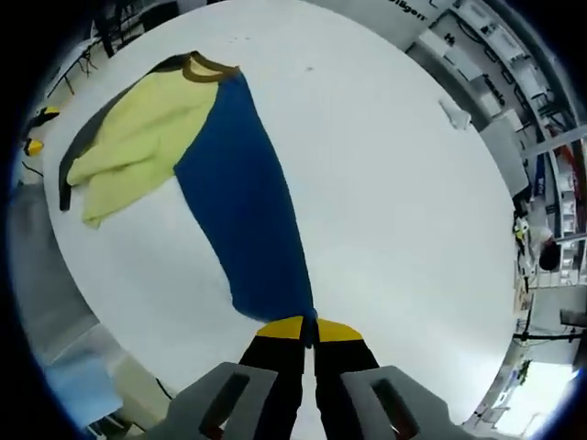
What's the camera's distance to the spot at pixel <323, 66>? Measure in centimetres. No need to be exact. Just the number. 31
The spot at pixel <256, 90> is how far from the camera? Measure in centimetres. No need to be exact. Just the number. 26
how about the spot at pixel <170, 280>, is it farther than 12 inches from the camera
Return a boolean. false
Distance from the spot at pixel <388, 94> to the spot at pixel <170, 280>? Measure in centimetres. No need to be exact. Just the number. 55
